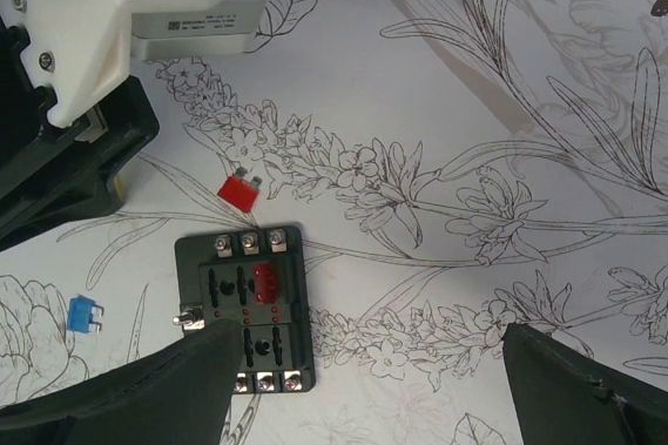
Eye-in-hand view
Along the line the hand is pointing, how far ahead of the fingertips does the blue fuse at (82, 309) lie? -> 7.1 cm.
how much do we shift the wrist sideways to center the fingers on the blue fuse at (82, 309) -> 16.4 cm left.
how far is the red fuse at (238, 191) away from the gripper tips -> 12.8 cm.
